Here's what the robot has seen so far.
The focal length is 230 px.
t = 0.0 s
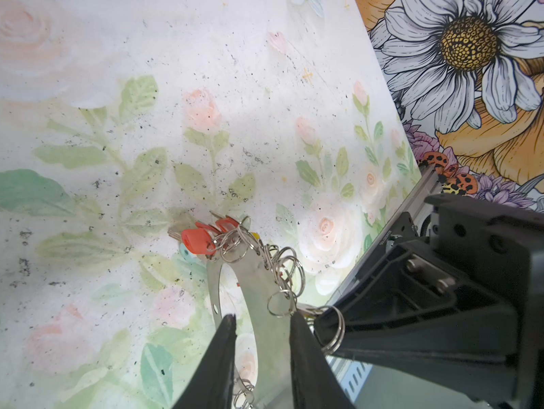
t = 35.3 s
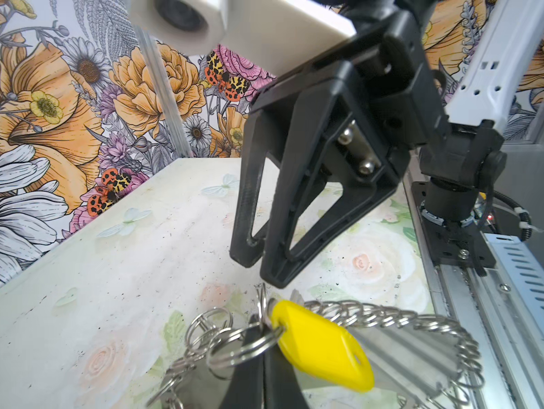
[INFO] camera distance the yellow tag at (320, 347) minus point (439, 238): -27.7 cm
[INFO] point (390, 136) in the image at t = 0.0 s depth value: 49.3 cm
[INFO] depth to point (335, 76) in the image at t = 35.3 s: 9.2 cm
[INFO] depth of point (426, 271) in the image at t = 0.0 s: 13.0 cm
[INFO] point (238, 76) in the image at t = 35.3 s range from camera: 68.5 cm
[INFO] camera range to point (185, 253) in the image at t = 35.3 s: 42.4 cm
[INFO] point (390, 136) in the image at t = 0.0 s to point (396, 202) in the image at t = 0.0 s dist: 13.3 cm
